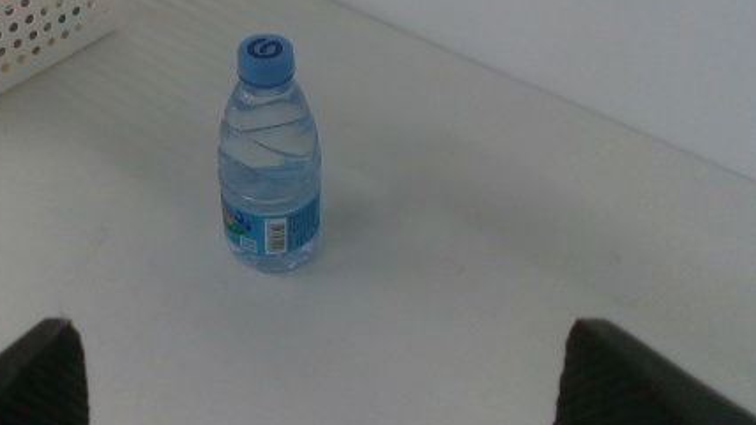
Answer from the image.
the bottle at pixel [267, 134] forward distance from tips along the gripper's axis = 31.8 centimeters
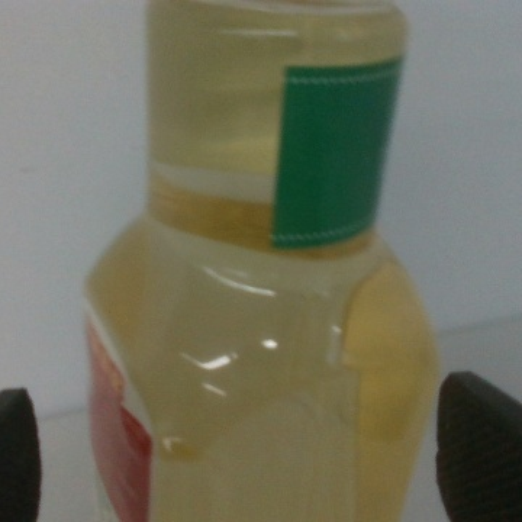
the bottle at pixel [212, 318] forward distance from tips along the gripper's axis = 16.2 centimeters
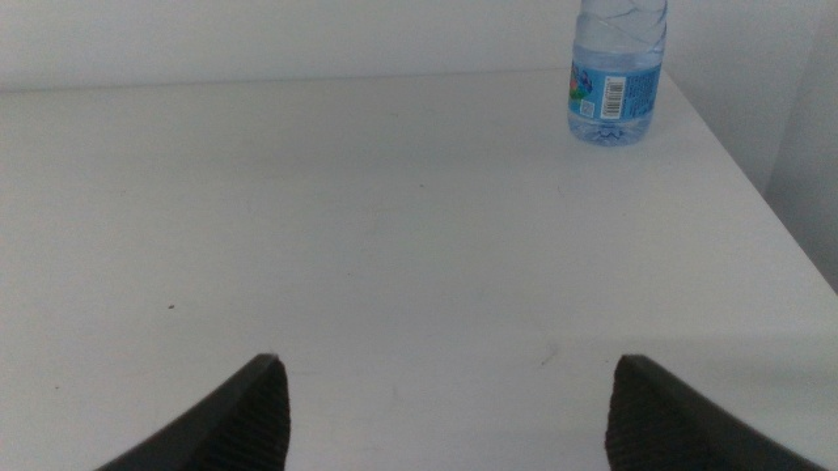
the bottle at pixel [621, 25] forward distance from tips along the gripper's axis = 34.7 centimeters
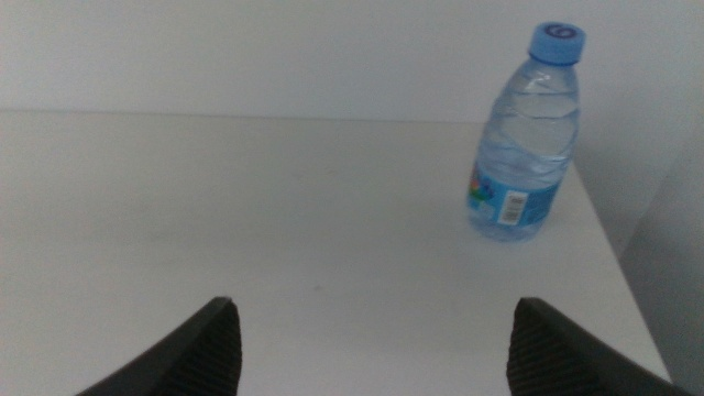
the bottle at pixel [529, 136] forward distance from tips along the gripper's axis = 23.2 centimeters
